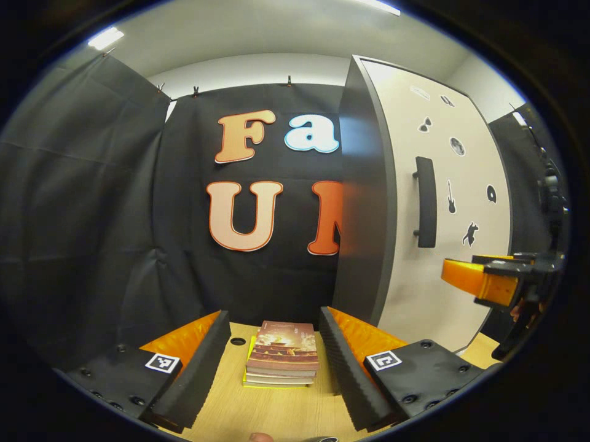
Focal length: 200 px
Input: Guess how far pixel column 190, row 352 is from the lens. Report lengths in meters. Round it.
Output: 0.07
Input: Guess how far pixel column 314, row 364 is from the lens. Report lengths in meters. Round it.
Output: 0.36
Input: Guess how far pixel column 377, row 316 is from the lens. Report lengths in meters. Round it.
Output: 0.27
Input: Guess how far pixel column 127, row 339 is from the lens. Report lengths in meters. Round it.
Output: 0.46
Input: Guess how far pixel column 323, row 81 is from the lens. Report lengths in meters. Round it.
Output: 0.89
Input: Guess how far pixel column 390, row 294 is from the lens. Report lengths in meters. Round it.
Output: 0.27
